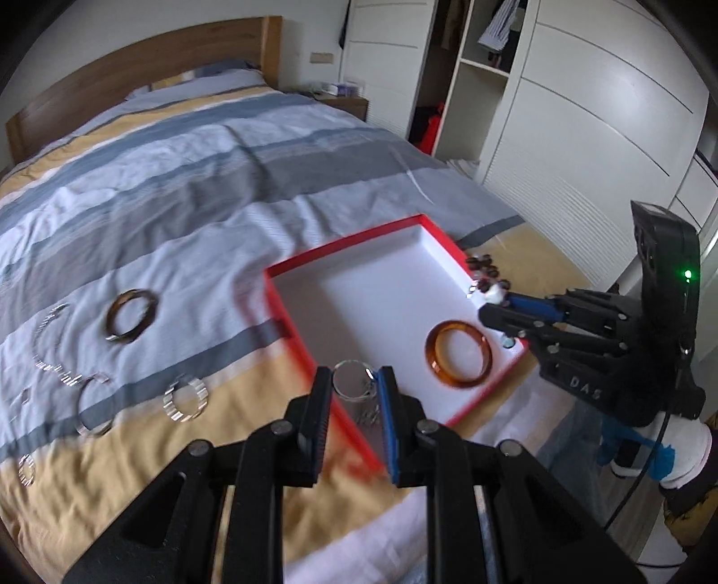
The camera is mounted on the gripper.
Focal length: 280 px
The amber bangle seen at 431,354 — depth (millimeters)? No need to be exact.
257 millimeters
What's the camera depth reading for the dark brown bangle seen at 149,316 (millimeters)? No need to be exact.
239 millimeters
